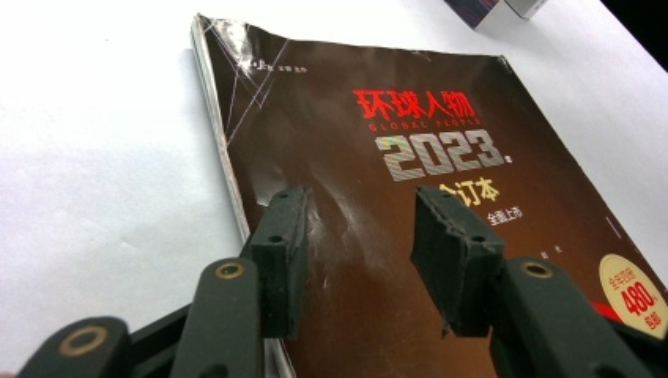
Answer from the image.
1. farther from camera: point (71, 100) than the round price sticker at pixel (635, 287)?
Nope
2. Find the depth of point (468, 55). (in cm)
About 22.6cm
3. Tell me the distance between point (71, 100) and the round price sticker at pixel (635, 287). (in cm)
About 26.5cm
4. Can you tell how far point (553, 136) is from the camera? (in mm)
About 221mm
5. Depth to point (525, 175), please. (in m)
About 0.186m
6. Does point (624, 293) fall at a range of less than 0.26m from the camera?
Yep
